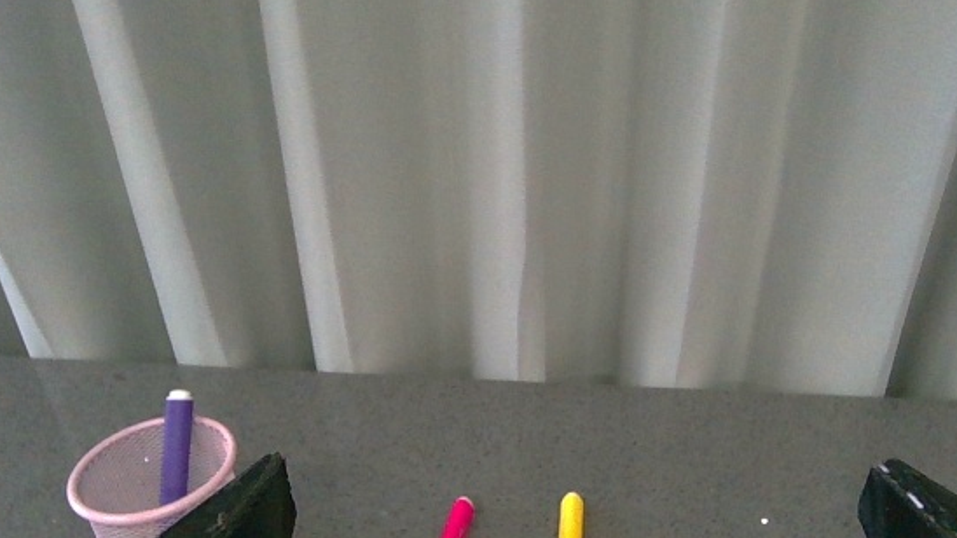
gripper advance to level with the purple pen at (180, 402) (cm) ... 23
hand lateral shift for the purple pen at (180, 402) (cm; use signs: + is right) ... -19
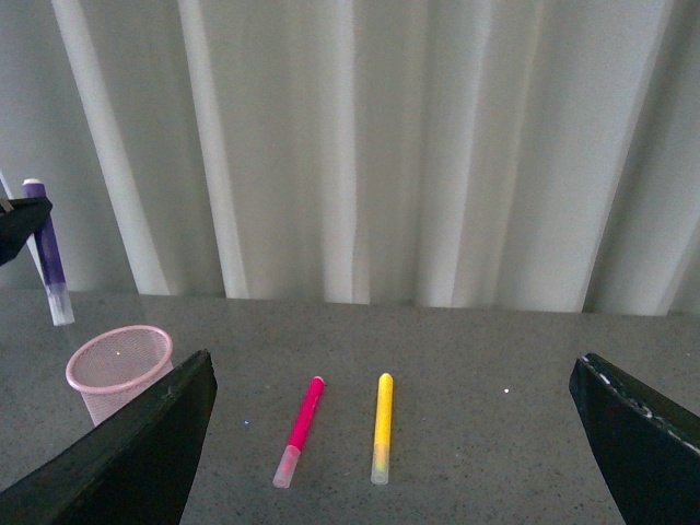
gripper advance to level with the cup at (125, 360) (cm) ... 25
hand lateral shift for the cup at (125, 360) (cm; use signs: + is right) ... -23
